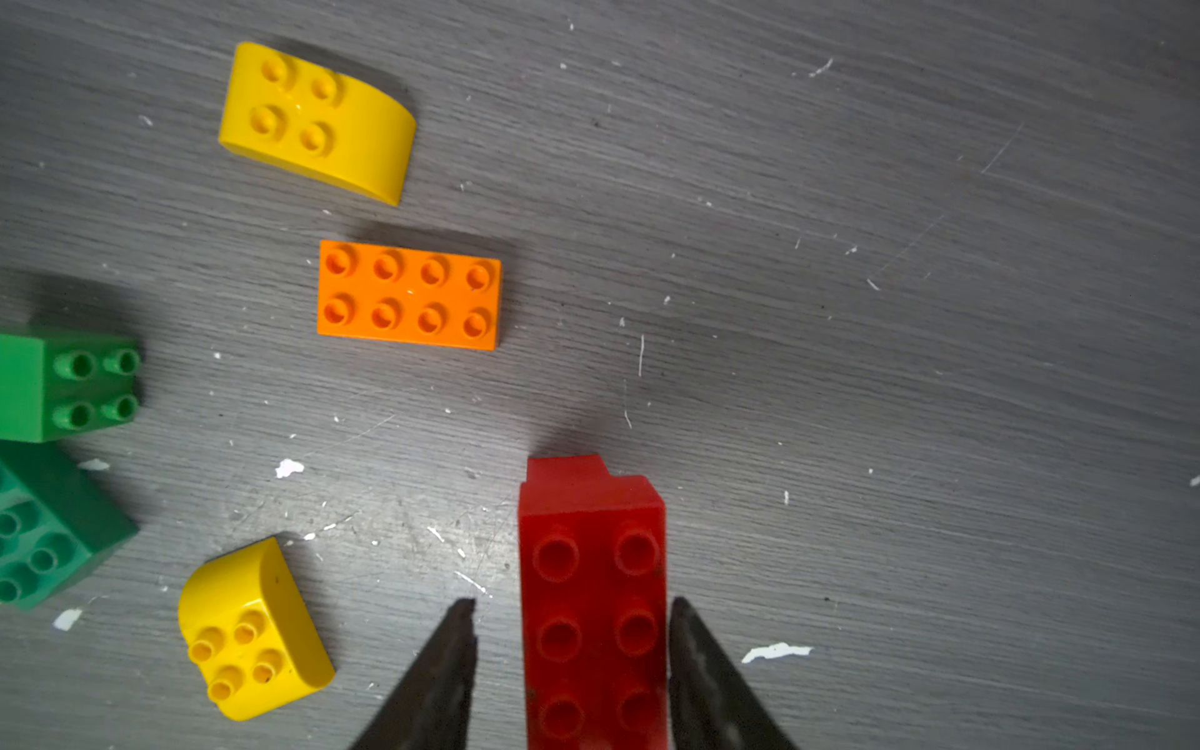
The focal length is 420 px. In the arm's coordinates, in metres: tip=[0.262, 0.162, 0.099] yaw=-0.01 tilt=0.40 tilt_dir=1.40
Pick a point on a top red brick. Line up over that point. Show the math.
Top red brick: pixel (595, 585)
Going straight down, the gripper lands at: (581, 618)
Offset right in the picture ~ 0.003 m
Offset up in the picture ~ 0.011 m
Picture right, in the arm's axes = (cos(yaw), sin(yaw)) = (cos(-0.01), sin(-0.01)) = (1.000, -0.010)
Picture up, in the arm's axes = (-sin(yaw), cos(yaw)) = (0.010, 1.000)
Move = offset right * picture right + offset up * picture up = 0.003 * (1.000, -0.010) + 0.011 * (0.010, 1.000) = (0.003, 0.011) m
New position = tip + move = (0.262, 0.162) + (0.003, 0.011) = (0.265, 0.173) m
Length of the move = sqrt(0.003**2 + 0.011**2) = 0.011 m
Lined up already (within 0.02 m)? 0.011 < 0.02, so yes
